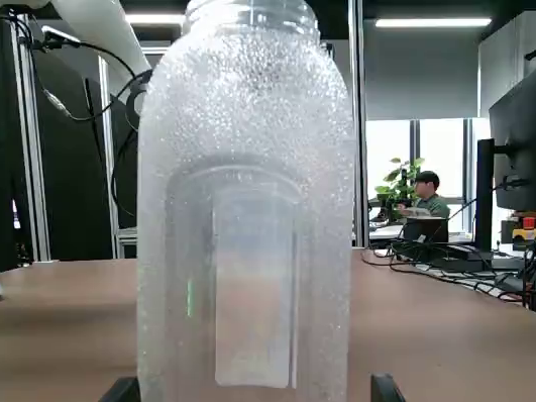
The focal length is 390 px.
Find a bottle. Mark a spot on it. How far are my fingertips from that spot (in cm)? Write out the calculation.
Where the fingertips would meet: at (259, 381), depth ≈ 15.6 cm
Bottle: at (246, 141), depth ≈ 13.0 cm
Ahead = object depth - fingertip depth = 13.0 - 15.6 = -2.6 cm
Right of the fingertips ≈ -0.3 cm
Down from the fingertips ≈ -8.9 cm
Straight-line distance = √(ahead² + right² + down²) = √((-2.6)² + (-0.3)² + (-8.9)²) = 9.3 cm
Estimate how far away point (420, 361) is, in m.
0.41
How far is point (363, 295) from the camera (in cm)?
72.6
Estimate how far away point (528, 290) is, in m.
0.61
